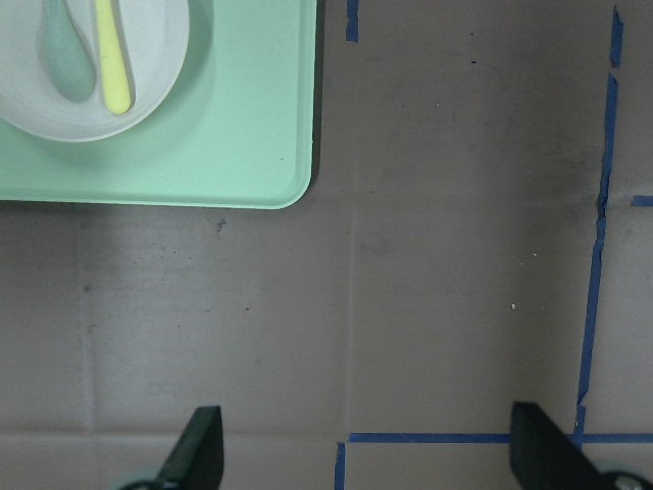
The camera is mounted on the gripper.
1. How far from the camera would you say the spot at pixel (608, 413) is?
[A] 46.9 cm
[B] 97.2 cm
[A]
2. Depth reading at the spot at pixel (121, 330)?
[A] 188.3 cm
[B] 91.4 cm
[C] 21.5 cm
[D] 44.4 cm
[D]
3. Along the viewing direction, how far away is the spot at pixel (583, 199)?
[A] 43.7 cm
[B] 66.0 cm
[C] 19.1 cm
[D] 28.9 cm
[A]
